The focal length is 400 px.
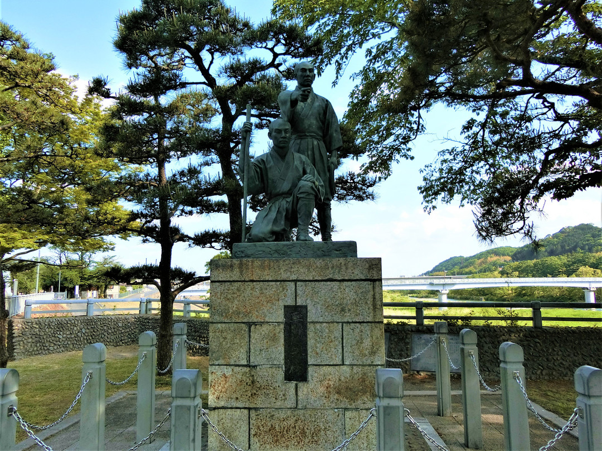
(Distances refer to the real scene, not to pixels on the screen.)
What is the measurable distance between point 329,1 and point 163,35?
14.8 feet

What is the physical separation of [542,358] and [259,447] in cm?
770

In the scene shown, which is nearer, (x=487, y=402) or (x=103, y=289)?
(x=487, y=402)

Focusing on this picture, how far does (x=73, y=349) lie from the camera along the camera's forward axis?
13297 mm

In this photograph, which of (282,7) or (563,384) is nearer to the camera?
(563,384)

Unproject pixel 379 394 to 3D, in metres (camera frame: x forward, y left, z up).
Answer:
(2.47, -0.48, -1.03)

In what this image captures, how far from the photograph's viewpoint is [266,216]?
443 cm

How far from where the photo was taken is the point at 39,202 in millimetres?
9328

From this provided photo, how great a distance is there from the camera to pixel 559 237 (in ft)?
51.7

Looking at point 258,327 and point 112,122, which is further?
point 112,122

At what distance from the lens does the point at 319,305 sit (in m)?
3.80

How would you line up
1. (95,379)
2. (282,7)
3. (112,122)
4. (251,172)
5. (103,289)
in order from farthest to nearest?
(103,289), (282,7), (112,122), (251,172), (95,379)

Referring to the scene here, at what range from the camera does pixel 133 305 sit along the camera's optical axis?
65.8ft

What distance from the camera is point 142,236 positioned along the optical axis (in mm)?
9242

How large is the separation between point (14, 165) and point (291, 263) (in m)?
8.57

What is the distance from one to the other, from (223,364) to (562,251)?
1714 cm

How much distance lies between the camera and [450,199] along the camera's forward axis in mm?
9930

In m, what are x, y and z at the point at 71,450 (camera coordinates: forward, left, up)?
(4.68, 2.66, -2.60)

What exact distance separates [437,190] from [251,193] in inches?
266

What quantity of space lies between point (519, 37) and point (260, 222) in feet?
17.0

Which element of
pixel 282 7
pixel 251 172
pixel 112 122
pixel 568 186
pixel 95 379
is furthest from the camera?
pixel 282 7

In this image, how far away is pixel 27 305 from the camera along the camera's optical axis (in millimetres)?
12844

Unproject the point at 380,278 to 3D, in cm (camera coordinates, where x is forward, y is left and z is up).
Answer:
(383, -76, -50)
